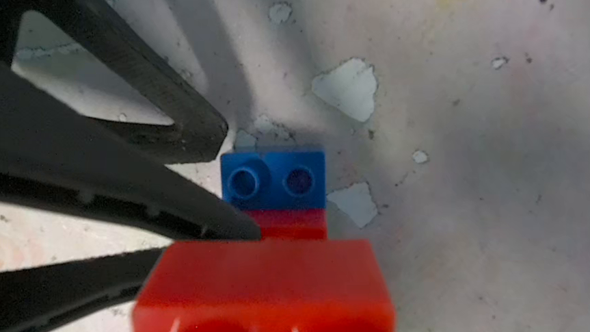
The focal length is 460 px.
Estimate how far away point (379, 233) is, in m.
0.16
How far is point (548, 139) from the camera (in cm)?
14.7
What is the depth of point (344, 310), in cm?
6.0
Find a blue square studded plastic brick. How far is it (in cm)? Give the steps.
Pixel: (271, 179)
Endpoints: (222, 180), (325, 180)
Apparent span = 325 - 222 = 103 px
Real span ≈ 3.0 cm
Distance from the camera = focal length * real span / apparent span = 460 * 3.0 / 103 = 13.4 cm
